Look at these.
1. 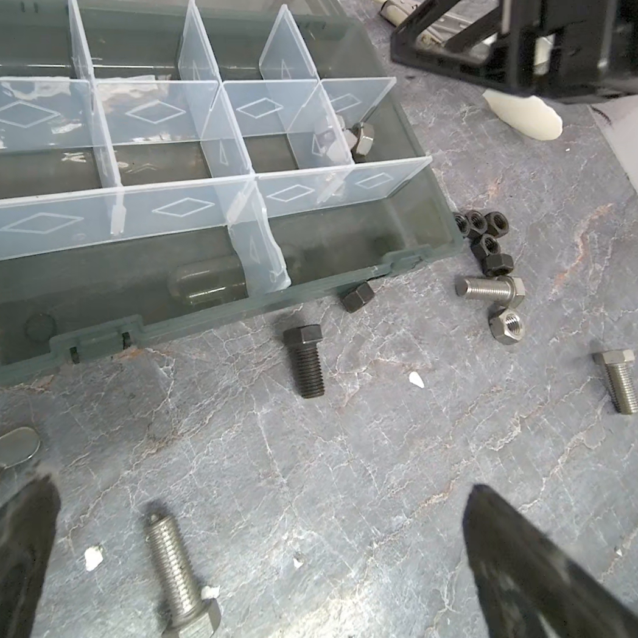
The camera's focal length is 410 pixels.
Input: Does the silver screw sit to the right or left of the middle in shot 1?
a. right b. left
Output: b
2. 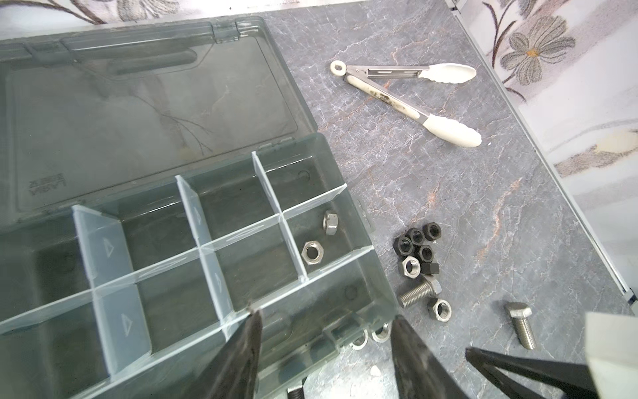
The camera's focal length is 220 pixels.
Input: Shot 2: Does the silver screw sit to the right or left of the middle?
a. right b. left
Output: a
